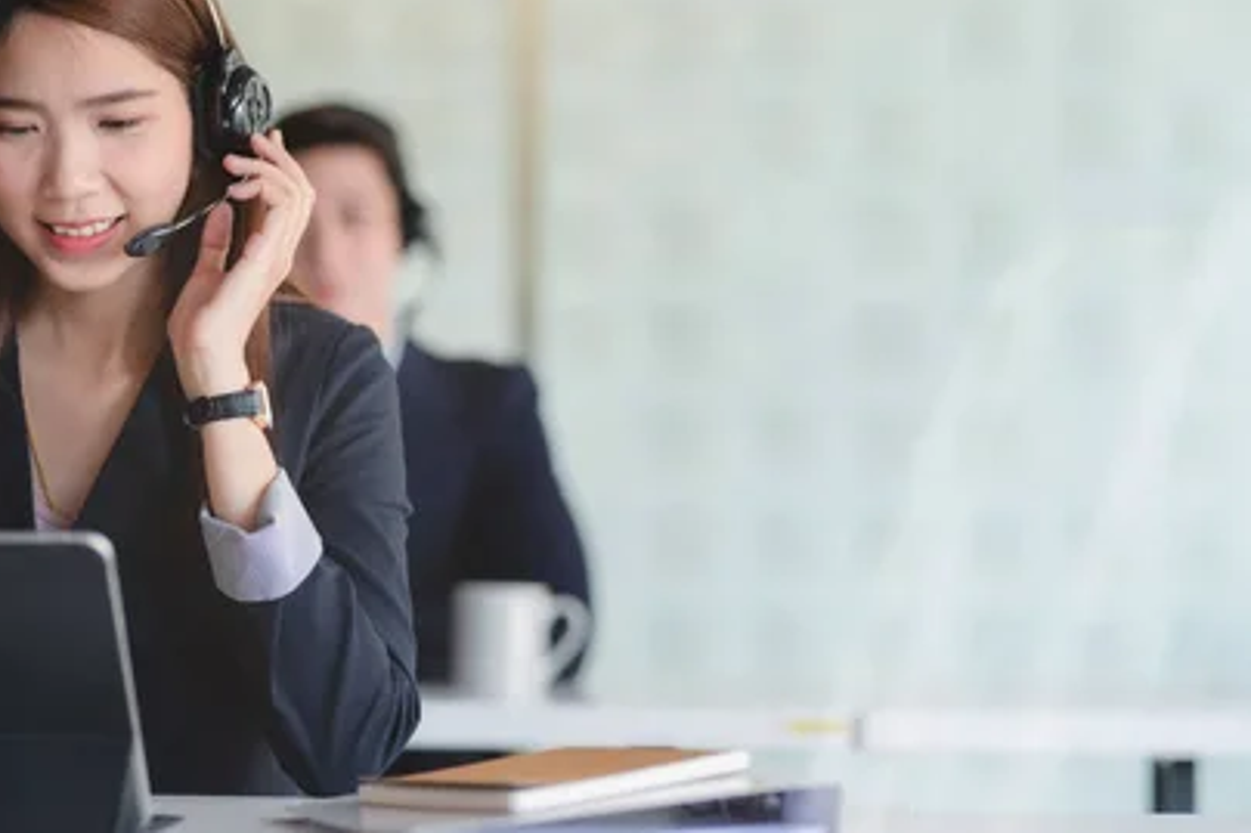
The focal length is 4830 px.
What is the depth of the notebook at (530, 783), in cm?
290.0
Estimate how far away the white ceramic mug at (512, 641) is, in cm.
669.9
